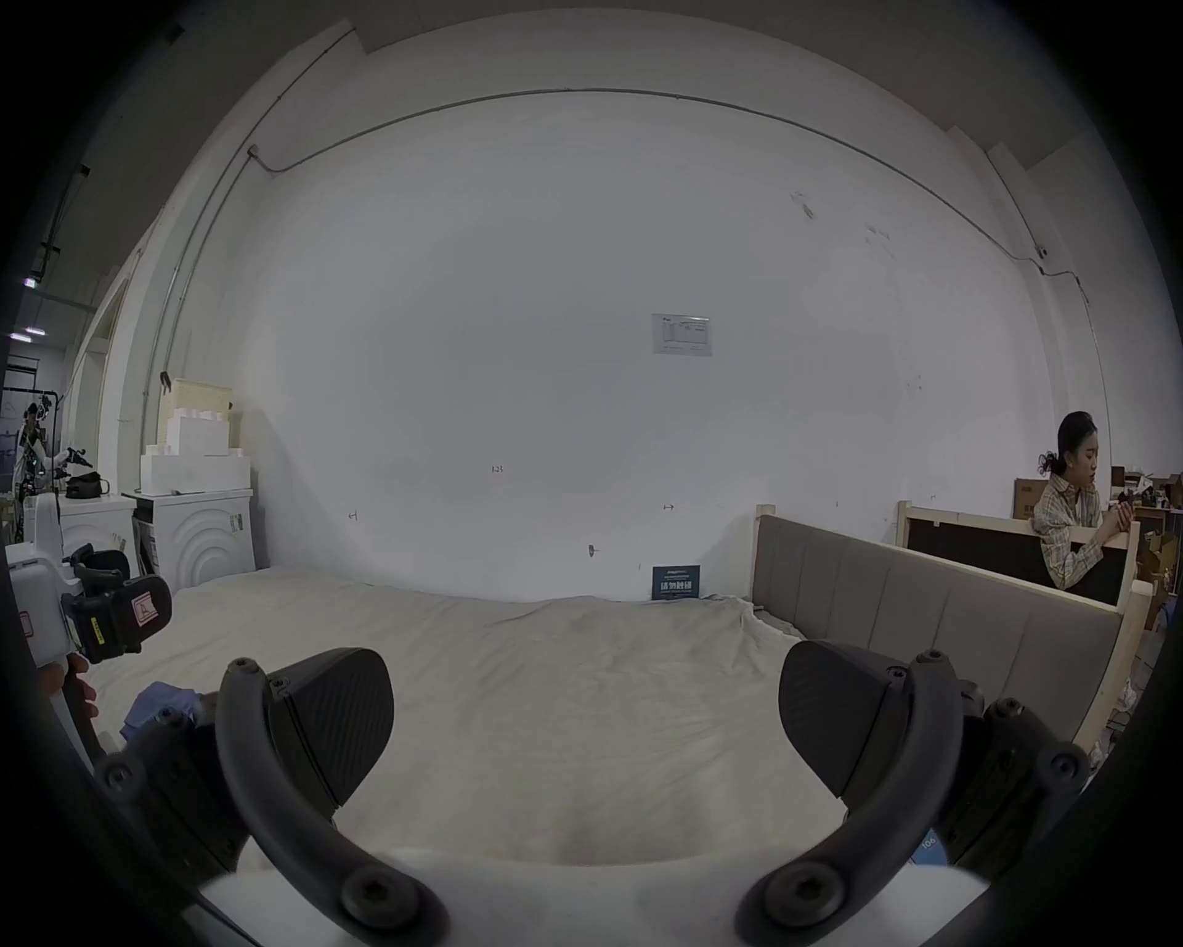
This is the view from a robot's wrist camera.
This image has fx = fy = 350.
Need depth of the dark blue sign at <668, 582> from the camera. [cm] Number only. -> 121.7
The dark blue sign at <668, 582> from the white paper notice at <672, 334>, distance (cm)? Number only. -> 91.4
